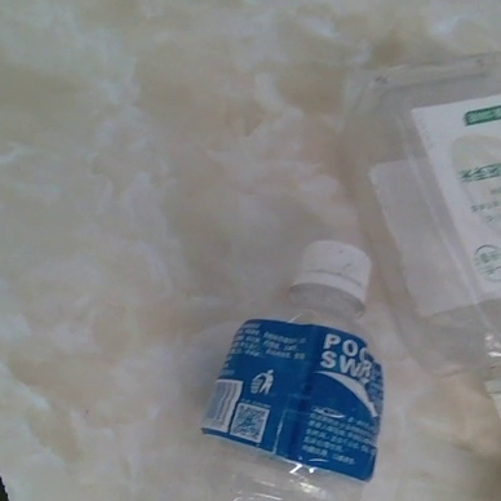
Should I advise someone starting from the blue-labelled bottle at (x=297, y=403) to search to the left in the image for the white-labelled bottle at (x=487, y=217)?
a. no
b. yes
a. no
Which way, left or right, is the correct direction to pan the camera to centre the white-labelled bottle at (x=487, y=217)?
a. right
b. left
a. right
